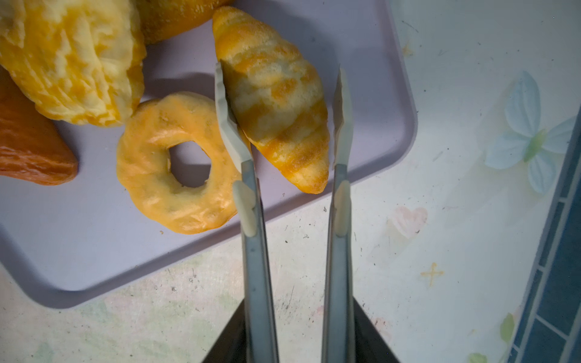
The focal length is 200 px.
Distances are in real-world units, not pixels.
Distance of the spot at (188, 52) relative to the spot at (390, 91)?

approximately 17.2cm

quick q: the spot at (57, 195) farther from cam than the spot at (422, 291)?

nope

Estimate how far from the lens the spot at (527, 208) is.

approximately 21.6cm

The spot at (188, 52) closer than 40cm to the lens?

yep

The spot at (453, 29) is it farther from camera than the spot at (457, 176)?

nope

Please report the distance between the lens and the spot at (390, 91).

approximately 18.0cm

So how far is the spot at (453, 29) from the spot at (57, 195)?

approximately 37.1cm

